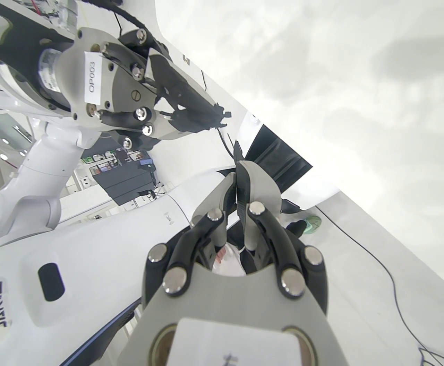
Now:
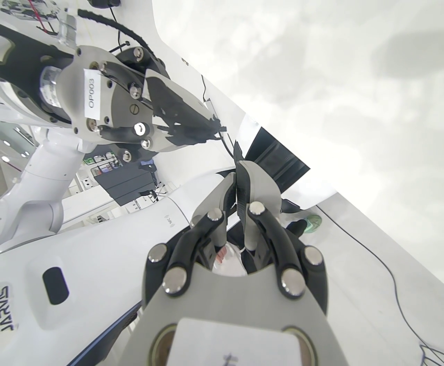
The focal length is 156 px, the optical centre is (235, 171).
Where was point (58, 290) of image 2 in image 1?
[54, 286]
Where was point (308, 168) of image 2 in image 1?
[310, 166]
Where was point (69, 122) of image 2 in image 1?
[68, 110]
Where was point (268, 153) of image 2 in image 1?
[268, 152]
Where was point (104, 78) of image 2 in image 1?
[106, 60]
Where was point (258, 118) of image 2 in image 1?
[261, 113]
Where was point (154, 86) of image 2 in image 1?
[158, 64]
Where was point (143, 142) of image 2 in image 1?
[145, 128]
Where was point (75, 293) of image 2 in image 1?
[71, 290]
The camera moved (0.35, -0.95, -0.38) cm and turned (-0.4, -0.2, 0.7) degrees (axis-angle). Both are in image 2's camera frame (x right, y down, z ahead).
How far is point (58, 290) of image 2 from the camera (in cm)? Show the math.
In image 1: (54, 286)
Lens distortion: small
Corrected for the turn = (54, 286) rotated by (0.4, 0.2, -0.7) degrees = (58, 286)
Shift in y = 286 - 290 = -4 px, too small to triangulate
Depth ~ 28.6 cm
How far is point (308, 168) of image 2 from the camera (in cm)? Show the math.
In image 1: (310, 166)
Lens distortion: small
Corrected for the turn = (310, 166) rotated by (0.4, 0.2, -0.7) degrees = (311, 164)
Shift in y = 164 - 168 = -4 px, too small to triangulate
Depth ~ 67.6 cm
